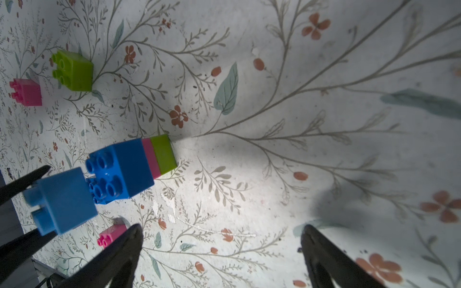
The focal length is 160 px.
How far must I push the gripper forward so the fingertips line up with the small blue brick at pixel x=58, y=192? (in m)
about 0.007 m
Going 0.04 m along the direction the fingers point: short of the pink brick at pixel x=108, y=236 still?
yes
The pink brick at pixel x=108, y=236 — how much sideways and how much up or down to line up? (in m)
0.148 m to the left, then 0.105 m down
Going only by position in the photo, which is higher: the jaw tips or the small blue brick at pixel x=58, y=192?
the small blue brick at pixel x=58, y=192
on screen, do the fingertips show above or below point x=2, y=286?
above
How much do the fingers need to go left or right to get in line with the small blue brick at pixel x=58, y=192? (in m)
0.095 m to the left
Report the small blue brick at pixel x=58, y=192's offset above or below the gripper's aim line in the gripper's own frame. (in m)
0.022 m up
